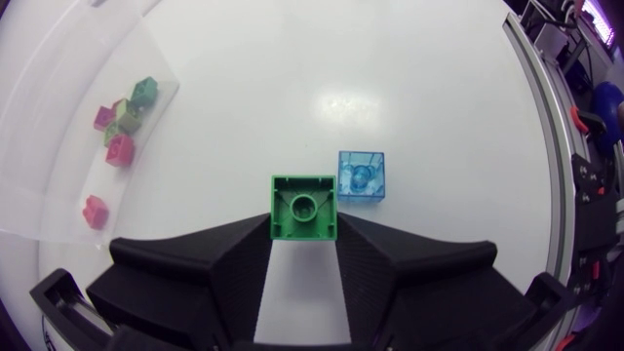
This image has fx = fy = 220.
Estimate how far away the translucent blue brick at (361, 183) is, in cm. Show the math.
Real size ~ 3.3 cm
Opposite edges: (361, 152), (361, 201)
Apparent size = 201 - 152 = 49 px
Distance = focal length * real size / apparent size = 220 * 3.3 / 49 = 14.8 cm
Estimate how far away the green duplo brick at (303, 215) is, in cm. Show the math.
Real size ~ 3.1 cm
Opposite edges: (303, 176), (303, 240)
Apparent size = 240 - 176 = 64 px
Distance = focal length * real size / apparent size = 220 * 3.1 / 64 = 10.7 cm
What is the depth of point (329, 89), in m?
0.200
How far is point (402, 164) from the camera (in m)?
0.163
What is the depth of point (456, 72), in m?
0.189
